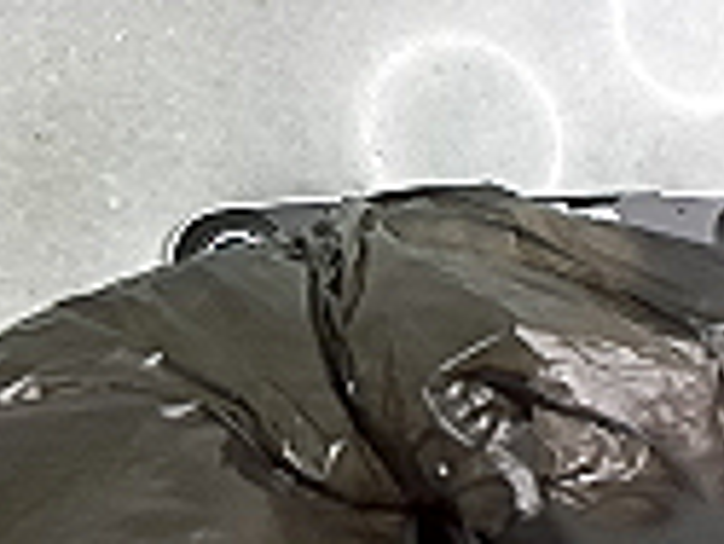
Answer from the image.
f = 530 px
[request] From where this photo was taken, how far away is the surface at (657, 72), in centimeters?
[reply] approximately 92.3 cm
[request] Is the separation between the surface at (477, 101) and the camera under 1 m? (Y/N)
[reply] Y
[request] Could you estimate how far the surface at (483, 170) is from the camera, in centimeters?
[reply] approximately 82.5 cm
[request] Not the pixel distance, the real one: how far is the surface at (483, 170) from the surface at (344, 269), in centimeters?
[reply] approximately 71.9 cm
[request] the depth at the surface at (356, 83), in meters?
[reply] approximately 0.786 m
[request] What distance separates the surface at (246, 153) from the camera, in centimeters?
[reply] approximately 73.7 cm
